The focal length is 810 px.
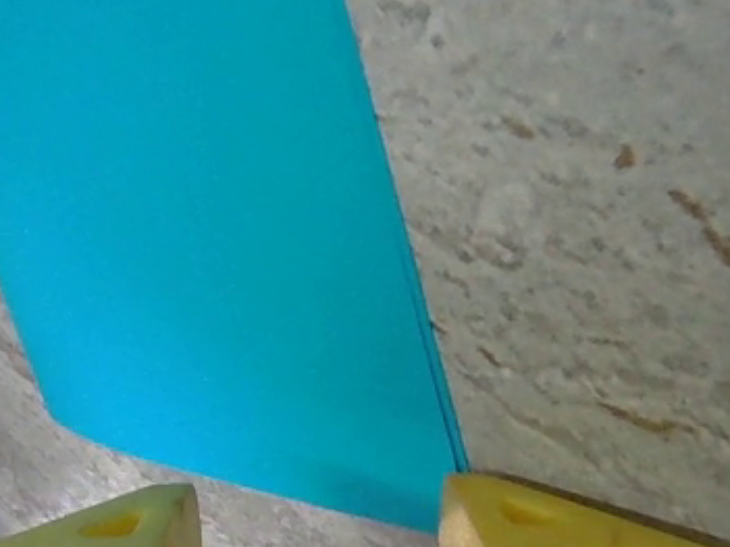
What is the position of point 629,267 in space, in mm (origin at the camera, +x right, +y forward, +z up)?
(23, 71, 1)

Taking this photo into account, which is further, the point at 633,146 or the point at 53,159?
the point at 53,159

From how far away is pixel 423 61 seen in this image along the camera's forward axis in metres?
0.074

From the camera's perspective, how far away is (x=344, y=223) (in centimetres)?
9.1

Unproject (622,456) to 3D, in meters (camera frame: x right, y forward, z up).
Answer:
(0.025, 0.082, -0.018)

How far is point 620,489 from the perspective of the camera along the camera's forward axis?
84mm

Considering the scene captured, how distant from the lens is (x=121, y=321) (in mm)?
137

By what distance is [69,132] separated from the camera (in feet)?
0.391

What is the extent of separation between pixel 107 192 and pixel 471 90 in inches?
2.69

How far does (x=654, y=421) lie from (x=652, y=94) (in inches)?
1.23

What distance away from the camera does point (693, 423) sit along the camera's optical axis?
0.075 meters

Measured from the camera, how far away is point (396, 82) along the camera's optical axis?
77mm

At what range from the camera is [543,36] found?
0.066 m

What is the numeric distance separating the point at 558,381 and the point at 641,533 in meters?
0.015

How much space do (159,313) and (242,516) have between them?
0.040 meters

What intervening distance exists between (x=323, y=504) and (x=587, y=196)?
6.9cm

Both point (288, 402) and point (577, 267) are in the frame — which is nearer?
point (577, 267)

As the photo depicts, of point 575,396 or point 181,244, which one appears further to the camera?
point 181,244

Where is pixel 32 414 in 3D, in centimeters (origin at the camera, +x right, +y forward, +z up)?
(-7.9, 19.0, -3.3)

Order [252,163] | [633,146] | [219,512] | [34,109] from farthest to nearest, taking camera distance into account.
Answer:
[219,512]
[34,109]
[252,163]
[633,146]

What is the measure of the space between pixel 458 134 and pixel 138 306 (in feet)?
0.241

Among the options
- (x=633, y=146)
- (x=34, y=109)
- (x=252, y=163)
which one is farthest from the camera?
(x=34, y=109)

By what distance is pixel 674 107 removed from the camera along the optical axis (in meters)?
0.062
